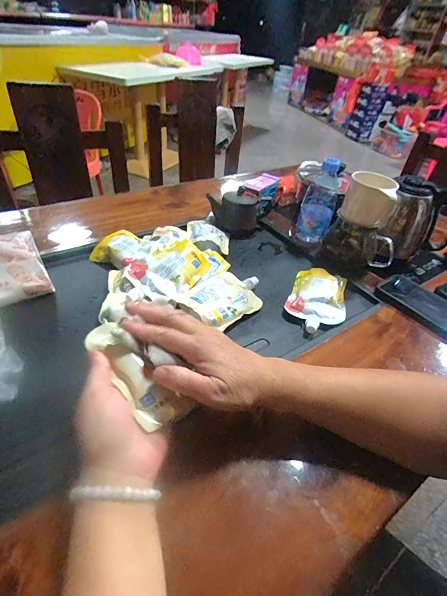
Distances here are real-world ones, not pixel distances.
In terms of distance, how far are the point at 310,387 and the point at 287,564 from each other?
0.146 meters

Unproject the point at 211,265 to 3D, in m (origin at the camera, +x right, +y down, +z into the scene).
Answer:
(-0.021, -0.056, 0.538)

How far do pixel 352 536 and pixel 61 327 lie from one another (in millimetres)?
425

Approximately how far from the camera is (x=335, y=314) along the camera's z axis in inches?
19.53

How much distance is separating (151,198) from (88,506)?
64.0 centimetres

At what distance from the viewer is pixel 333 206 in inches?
24.81

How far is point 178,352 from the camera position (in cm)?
29.4

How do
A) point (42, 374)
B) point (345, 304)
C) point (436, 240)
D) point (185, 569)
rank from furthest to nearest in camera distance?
point (436, 240) > point (345, 304) > point (42, 374) > point (185, 569)

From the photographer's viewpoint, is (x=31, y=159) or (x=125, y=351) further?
(x=31, y=159)

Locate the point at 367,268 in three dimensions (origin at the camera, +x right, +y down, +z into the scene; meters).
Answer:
(0.271, -0.055, 0.591)

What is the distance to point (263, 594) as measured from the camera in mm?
248

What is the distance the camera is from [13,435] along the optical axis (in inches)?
13.20

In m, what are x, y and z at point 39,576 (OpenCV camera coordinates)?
(-0.143, 0.216, 0.245)

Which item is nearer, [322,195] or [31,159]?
[322,195]

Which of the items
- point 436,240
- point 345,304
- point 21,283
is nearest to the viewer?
point 21,283

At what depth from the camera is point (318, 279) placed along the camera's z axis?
0.536 m

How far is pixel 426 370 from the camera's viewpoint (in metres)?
0.425

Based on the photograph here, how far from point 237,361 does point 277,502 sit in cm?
13.5

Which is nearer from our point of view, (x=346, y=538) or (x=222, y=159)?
(x=346, y=538)

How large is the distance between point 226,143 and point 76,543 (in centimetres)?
142.4

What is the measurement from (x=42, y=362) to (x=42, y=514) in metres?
0.184

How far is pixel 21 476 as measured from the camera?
30.2cm

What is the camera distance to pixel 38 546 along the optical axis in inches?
10.11
